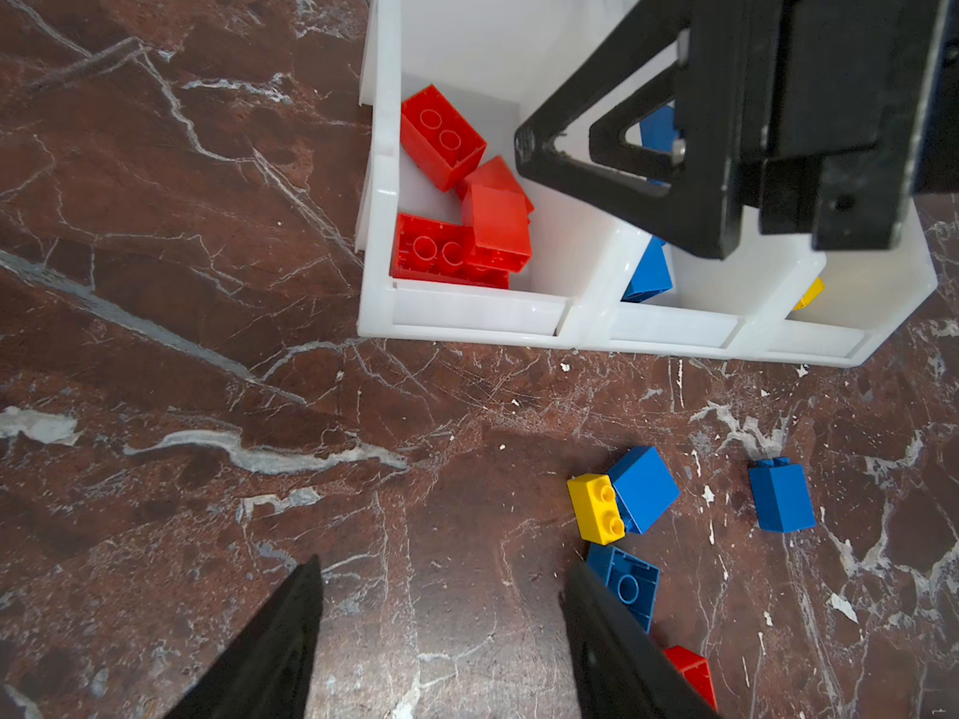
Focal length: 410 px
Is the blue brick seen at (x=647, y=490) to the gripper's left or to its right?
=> Right
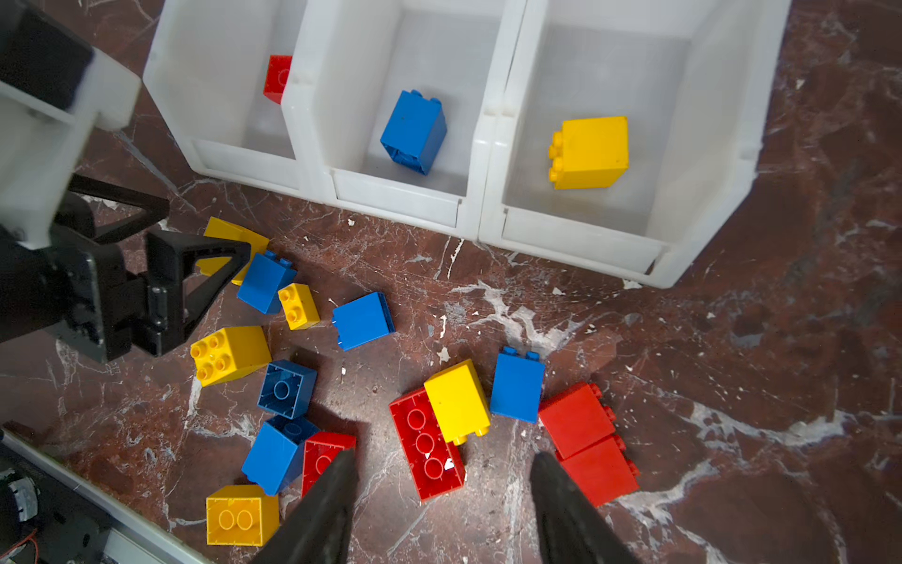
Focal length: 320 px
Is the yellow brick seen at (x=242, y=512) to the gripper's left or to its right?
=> Left
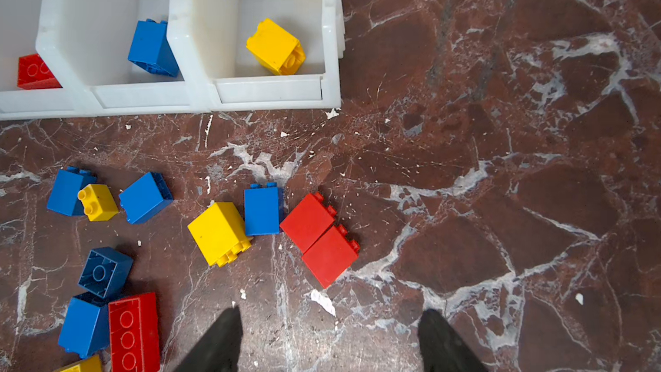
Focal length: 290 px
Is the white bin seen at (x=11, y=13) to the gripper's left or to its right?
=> Left
